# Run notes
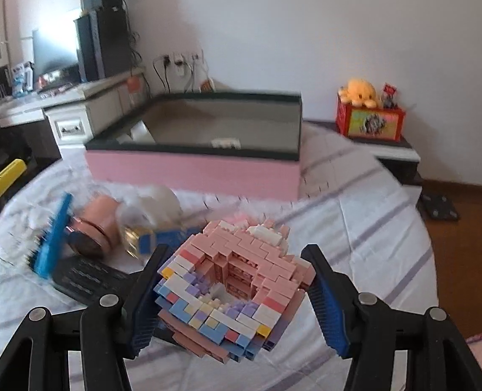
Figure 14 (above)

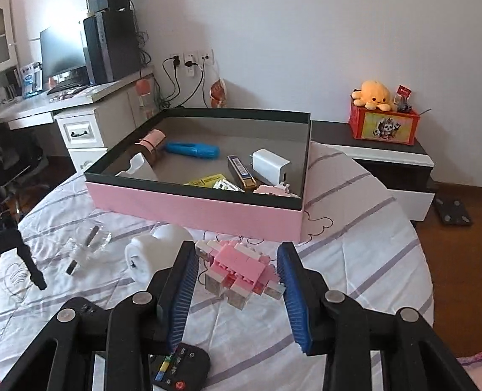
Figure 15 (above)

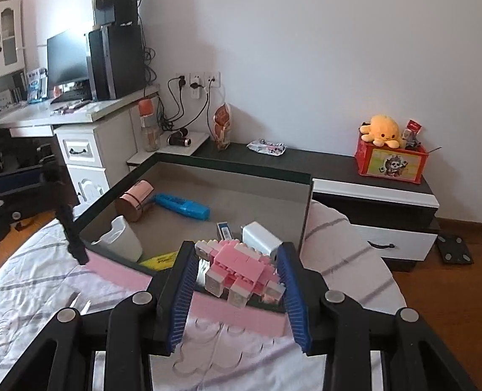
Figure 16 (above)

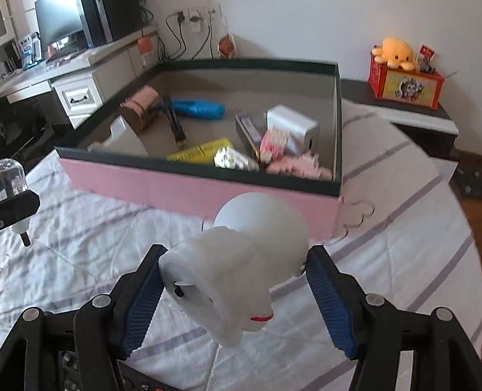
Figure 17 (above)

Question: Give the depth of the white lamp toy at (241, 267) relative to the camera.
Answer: 0.090 m

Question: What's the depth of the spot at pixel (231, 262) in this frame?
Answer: 0.088 m

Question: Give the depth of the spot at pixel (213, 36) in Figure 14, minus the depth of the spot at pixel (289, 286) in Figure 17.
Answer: 1.009 m

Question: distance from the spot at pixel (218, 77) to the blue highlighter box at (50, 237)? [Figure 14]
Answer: 1.303 m

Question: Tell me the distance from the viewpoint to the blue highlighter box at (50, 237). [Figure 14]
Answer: 0.203 m

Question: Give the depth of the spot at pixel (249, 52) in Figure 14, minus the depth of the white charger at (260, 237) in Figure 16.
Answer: 0.911 m

